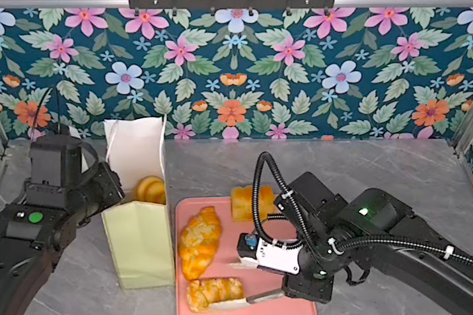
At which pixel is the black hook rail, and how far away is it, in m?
(173, 0), 0.934 m
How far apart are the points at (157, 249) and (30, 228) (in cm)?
34.8
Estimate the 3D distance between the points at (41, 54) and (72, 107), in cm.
16.1
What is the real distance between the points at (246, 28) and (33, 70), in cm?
49.2
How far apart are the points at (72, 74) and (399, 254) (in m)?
0.853
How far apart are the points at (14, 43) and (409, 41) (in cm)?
85.7
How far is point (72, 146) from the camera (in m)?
0.608
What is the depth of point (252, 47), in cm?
106.1
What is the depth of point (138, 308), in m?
0.953
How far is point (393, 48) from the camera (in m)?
1.060
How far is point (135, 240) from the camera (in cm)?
84.4
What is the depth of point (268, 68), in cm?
110.4
